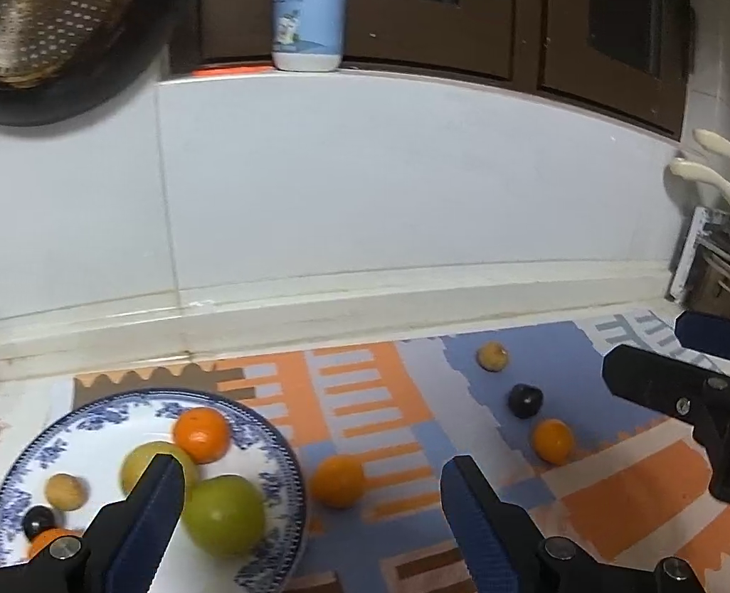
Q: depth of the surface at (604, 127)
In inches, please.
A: 17.1 in
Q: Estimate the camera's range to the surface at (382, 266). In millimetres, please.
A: 428 mm
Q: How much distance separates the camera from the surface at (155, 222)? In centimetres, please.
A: 33.2 cm
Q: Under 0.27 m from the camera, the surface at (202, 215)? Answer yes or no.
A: no
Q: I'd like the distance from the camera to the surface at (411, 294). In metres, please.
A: 0.435 m
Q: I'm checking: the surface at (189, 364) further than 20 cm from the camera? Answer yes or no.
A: yes
